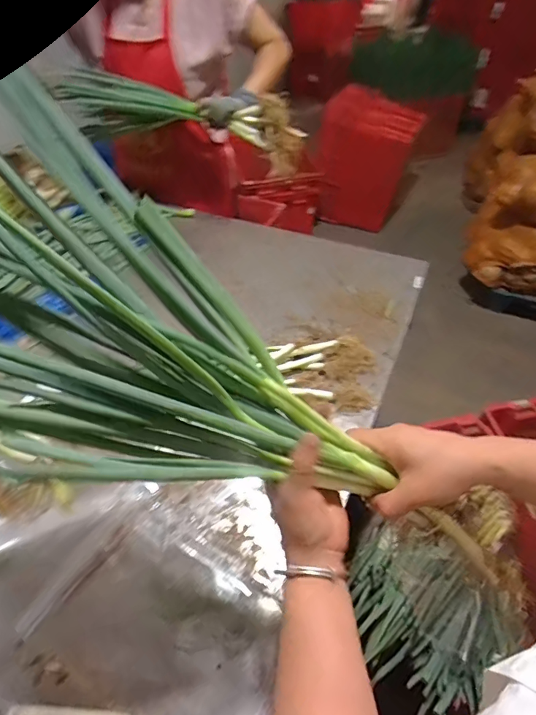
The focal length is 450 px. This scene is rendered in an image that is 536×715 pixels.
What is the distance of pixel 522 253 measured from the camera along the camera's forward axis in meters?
2.245

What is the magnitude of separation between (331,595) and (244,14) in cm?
135.7

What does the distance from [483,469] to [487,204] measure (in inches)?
80.60

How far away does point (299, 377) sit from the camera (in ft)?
2.624

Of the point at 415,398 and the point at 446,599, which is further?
the point at 415,398

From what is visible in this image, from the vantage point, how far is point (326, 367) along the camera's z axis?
2.652 ft

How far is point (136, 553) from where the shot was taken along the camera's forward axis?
0.598 m

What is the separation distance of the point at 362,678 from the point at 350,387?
50.1 centimetres

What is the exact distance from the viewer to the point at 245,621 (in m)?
0.542

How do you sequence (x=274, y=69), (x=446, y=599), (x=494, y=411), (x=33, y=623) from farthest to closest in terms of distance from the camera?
(x=494, y=411) > (x=274, y=69) > (x=446, y=599) > (x=33, y=623)

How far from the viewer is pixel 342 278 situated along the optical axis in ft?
3.255

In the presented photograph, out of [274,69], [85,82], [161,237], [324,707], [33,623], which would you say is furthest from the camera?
[274,69]

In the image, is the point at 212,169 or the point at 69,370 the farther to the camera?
the point at 212,169

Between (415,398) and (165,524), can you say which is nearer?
(165,524)

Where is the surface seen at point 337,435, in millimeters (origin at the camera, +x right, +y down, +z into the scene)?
(61, 69, 398)

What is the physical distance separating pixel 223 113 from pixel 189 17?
0.254 m

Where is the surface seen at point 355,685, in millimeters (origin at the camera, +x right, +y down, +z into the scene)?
(62, 234, 319)

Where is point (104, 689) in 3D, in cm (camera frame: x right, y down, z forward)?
(-18.1, 36.8, 49.6)

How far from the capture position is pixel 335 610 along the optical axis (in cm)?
34.5

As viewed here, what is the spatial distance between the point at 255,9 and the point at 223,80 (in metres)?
0.192

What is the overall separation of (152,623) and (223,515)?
0.158 meters

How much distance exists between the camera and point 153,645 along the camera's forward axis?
1.730 feet

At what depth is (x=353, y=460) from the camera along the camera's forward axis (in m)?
0.392
